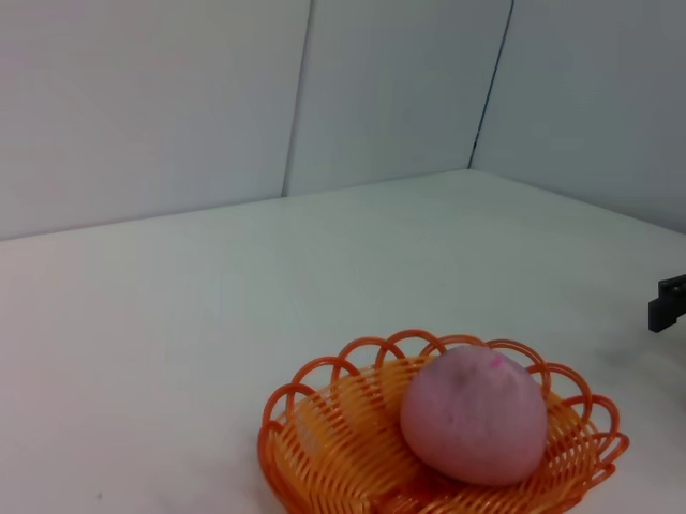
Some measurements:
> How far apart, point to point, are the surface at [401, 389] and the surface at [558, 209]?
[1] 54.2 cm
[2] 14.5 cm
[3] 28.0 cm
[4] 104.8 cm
1
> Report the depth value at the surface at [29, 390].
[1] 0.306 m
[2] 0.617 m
1
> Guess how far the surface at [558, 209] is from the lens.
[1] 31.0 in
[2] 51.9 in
1
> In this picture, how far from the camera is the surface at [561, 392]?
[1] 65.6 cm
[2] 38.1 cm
2
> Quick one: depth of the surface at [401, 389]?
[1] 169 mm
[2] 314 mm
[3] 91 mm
2
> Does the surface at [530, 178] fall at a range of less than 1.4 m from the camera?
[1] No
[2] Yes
2
